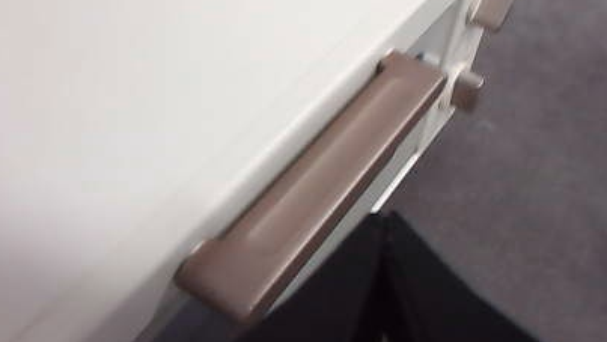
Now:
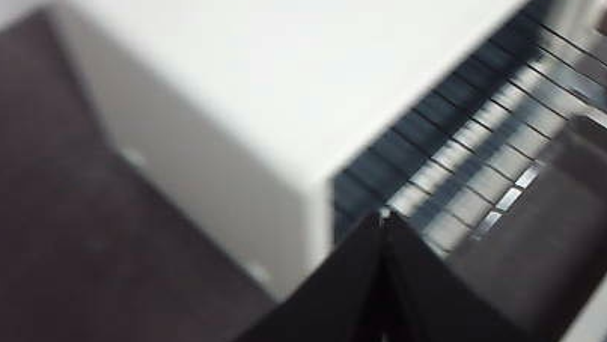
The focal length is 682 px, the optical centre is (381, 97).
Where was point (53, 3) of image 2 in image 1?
out of view
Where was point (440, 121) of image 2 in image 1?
hidden
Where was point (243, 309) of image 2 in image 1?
out of view
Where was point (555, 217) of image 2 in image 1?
out of view
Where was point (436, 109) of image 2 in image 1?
hidden
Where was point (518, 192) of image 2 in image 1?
hidden
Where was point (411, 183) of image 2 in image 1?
hidden
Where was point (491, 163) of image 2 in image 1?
hidden
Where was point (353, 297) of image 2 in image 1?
on the gripper
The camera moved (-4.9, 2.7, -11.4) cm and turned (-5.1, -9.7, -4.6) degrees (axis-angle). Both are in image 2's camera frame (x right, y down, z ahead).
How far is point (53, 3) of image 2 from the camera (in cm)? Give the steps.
In image 1: out of view, so can't triangulate
Estimated depth ~ 37.8 cm
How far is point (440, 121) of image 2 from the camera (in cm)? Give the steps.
In image 1: hidden, so can't triangulate
Estimated depth ~ 53.2 cm
